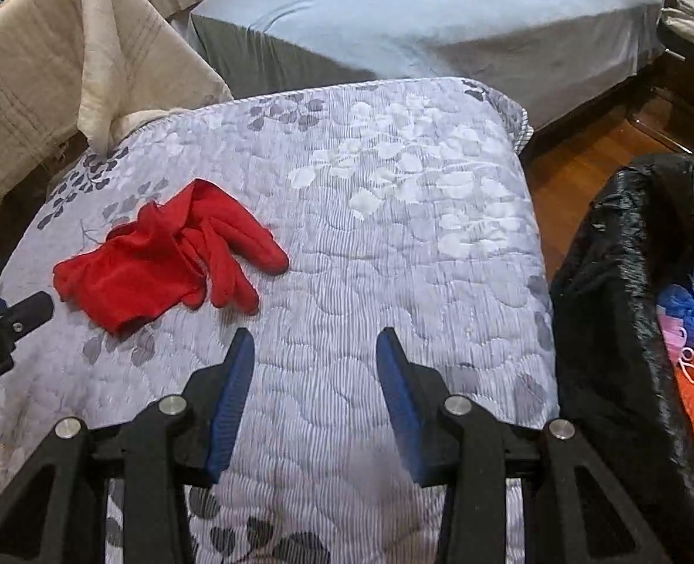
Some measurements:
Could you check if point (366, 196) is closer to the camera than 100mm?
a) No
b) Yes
a)

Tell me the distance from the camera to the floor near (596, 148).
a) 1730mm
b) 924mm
b)

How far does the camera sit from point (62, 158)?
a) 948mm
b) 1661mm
b)

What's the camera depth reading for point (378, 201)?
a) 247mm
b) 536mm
a)

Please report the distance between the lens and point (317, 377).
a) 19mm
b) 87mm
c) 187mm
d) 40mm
c)

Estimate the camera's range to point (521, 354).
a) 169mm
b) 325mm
a)

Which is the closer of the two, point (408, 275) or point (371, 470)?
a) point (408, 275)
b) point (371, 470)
b)

